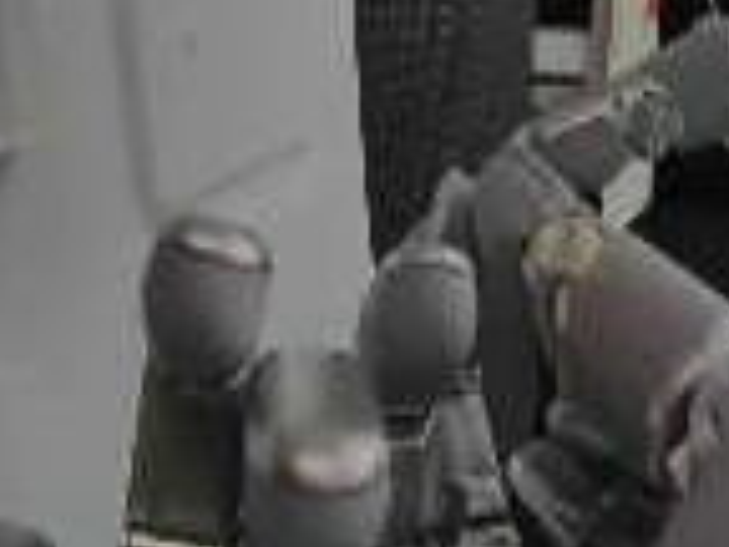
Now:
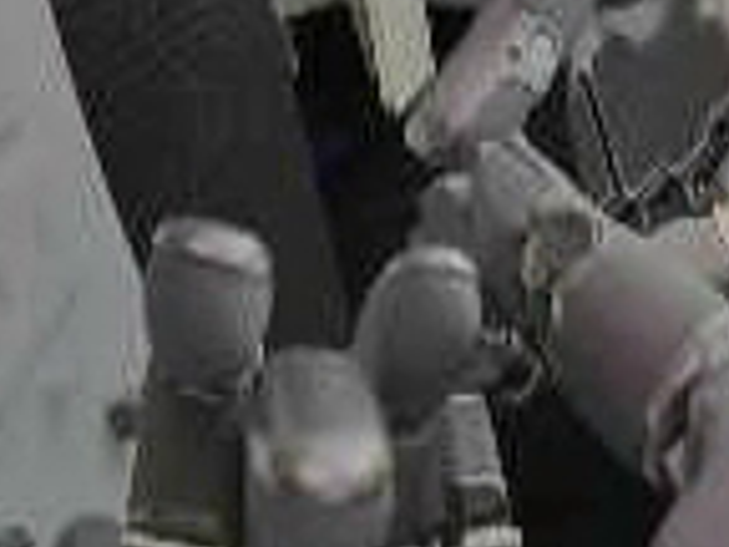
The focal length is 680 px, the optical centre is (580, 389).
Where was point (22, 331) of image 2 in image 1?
[271, 336]
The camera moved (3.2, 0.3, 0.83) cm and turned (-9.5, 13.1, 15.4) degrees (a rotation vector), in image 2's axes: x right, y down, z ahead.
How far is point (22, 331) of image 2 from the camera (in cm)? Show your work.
In image 1: (271, 336)
Lens distortion: too large to triangulate
Depth by eye ~ 20.5 cm
